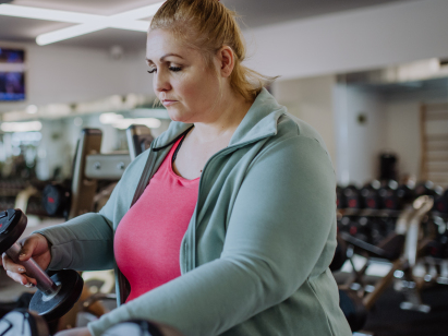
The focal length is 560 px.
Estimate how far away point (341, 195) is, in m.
6.02
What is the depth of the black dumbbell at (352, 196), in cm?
594.1
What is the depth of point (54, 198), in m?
2.79
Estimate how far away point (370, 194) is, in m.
5.86
